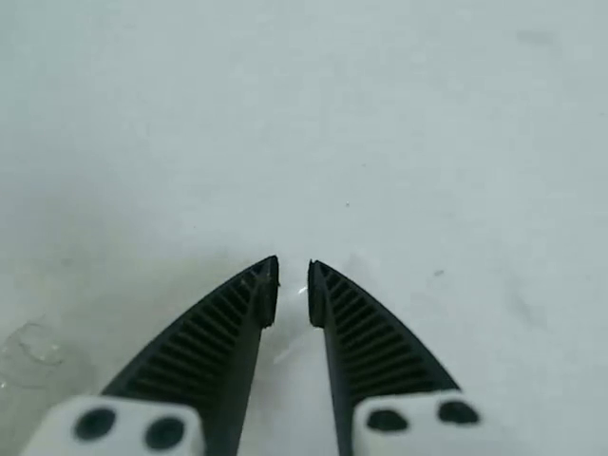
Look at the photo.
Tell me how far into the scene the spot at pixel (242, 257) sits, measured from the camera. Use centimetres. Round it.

17

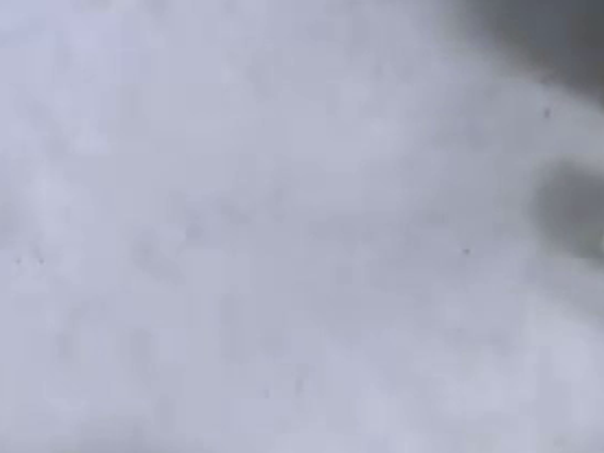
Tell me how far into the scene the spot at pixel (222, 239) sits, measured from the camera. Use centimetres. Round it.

17

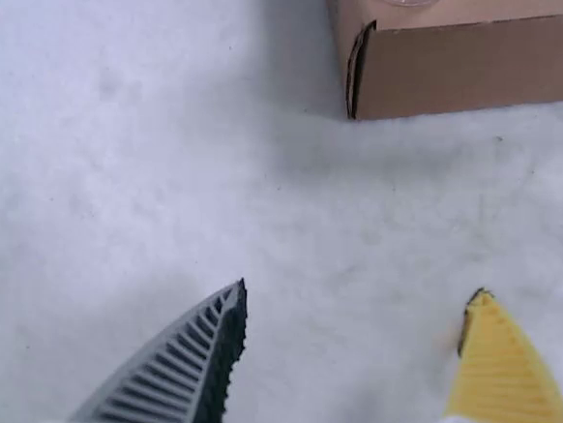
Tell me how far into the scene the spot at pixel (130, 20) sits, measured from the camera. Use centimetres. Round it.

21

